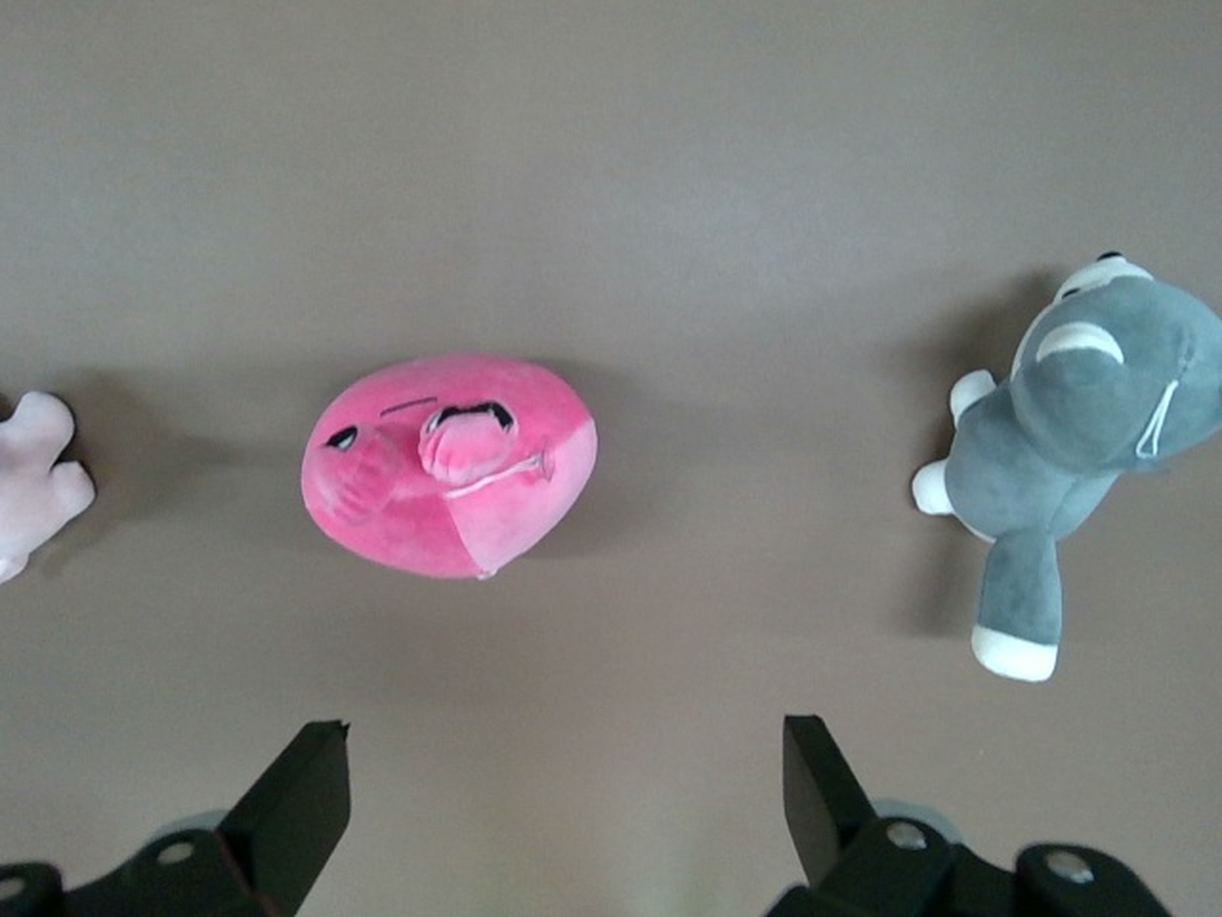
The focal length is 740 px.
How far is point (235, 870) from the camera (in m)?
0.102
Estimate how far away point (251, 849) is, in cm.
11.3
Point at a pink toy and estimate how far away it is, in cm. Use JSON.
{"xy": [440, 469], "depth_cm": 37.1}
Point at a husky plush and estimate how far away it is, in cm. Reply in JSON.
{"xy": [1114, 386], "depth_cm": 40.0}
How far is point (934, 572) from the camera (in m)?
0.580
